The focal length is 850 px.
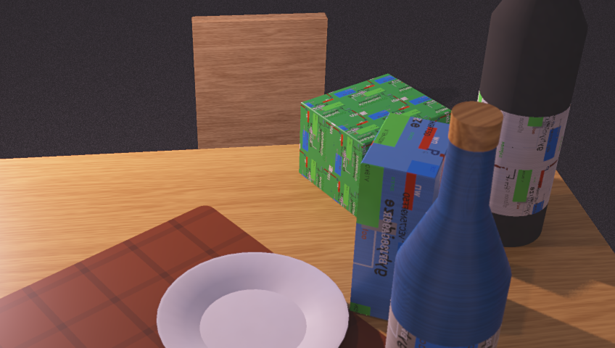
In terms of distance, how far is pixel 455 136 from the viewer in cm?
49.6

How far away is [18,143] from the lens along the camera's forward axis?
8.552 ft

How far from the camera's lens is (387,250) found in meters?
0.740

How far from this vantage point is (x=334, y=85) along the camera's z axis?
9.777 ft

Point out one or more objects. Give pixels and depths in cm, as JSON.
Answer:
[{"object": "bottle", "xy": [455, 249], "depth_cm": 52.3}, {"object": "box", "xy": [393, 203], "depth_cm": 71.2}]

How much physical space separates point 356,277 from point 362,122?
19.9 centimetres

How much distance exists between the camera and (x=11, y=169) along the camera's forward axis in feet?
3.202

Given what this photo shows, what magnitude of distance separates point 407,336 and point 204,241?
0.357 m

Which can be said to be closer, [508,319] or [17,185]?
[508,319]

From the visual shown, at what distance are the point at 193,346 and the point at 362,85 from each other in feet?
1.242

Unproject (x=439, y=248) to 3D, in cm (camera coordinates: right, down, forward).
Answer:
(8.1, 4.6, 52.7)

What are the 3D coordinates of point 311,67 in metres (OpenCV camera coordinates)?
(0.011, -0.281, 2.250)

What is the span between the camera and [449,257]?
0.525 meters

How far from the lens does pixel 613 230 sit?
7.631 feet

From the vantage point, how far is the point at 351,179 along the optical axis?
0.902 metres

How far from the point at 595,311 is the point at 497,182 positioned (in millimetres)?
153

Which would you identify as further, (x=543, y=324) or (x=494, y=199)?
(x=494, y=199)

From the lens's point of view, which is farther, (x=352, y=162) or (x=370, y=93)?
(x=370, y=93)
